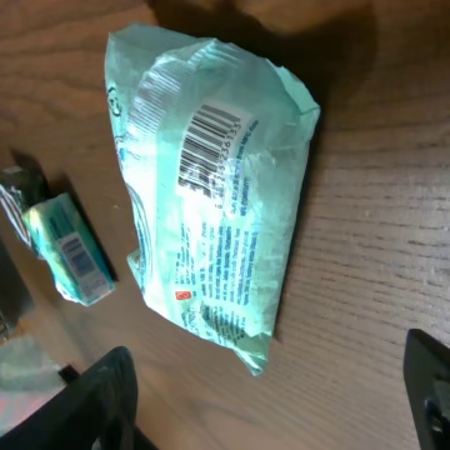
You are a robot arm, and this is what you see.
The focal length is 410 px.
<question>How far must the arm move sideways so the gripper is aligned with the teal packet seen at (215, 114) in centimeters? Use a full sentence.</question>
<answer>To be in line with the teal packet seen at (215, 114), the fingertips should slide 1.0 centimeters left.</answer>
<question>Where is the teal packet seen at (215, 114) vertically relative to where my hand is pointing, in the wrist camera image in centimeters? Use a full sentence.</question>
<answer>In the gripper's frame, the teal packet seen at (215, 114) sits relative to its pointing line, up or down, at 5.4 centimeters up.</answer>
